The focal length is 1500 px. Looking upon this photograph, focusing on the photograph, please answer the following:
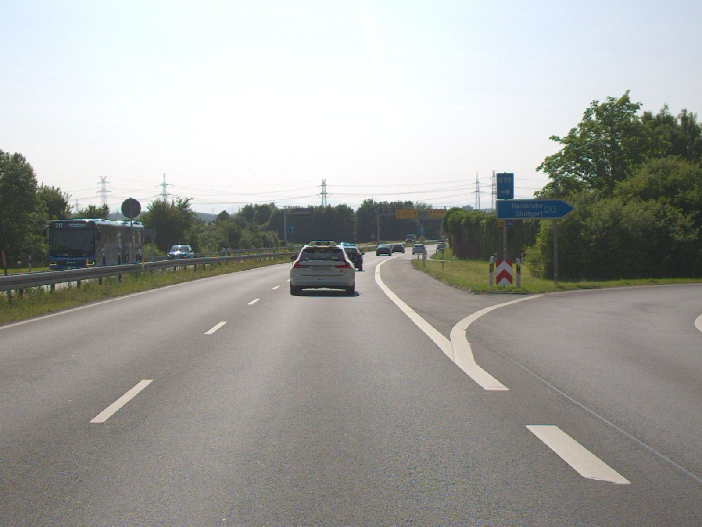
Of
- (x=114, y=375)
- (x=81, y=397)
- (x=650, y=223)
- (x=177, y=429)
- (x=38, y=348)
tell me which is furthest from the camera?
(x=650, y=223)

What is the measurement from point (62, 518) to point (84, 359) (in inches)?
432

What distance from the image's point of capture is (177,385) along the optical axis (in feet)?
52.5

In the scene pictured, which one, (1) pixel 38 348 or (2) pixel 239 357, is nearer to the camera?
(2) pixel 239 357

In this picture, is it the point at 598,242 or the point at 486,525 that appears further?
the point at 598,242

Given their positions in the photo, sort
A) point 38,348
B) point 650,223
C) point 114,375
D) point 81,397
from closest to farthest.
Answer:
point 81,397 → point 114,375 → point 38,348 → point 650,223

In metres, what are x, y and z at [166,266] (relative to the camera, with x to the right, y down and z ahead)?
(-7.01, 0.13, 57.07)

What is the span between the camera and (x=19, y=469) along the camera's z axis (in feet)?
32.9

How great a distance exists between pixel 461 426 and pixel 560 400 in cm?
248

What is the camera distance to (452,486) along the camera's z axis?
31.1 ft

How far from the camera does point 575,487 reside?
31.3 feet

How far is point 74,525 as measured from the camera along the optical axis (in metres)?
8.05

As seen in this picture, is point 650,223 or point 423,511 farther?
point 650,223

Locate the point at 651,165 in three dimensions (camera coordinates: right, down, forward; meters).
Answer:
(14.72, -4.75, 73.91)

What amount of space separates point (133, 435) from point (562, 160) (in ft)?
216

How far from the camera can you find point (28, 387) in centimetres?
1541

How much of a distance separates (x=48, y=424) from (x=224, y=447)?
2.11 m

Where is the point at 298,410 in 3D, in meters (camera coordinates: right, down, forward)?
(-0.48, 1.32, 13.55)

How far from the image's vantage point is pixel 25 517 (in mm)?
8256

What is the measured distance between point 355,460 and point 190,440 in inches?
61.5

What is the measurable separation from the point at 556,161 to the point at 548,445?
6562 cm

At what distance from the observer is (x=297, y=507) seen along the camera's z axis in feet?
28.5

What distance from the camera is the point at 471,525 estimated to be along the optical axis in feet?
27.1
